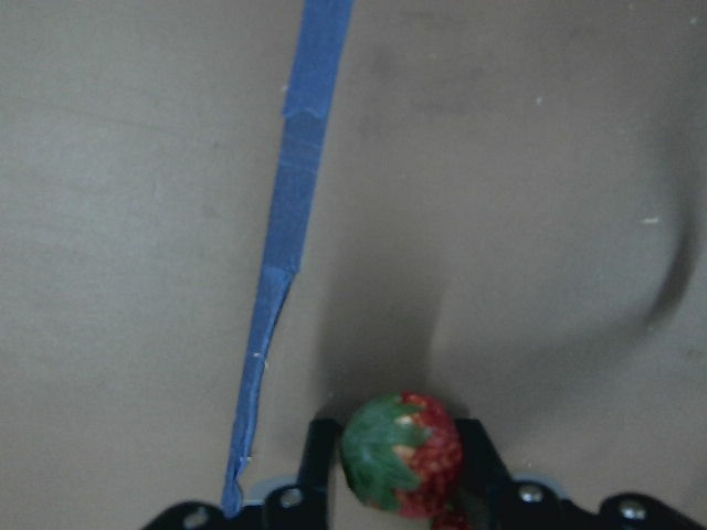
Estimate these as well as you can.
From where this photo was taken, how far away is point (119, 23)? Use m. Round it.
I'd say 0.11 m.
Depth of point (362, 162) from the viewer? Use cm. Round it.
About 12 cm from the camera.
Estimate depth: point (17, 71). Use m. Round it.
Somewhere near 0.12 m.
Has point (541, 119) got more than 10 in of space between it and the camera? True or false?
false
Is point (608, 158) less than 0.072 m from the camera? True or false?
false
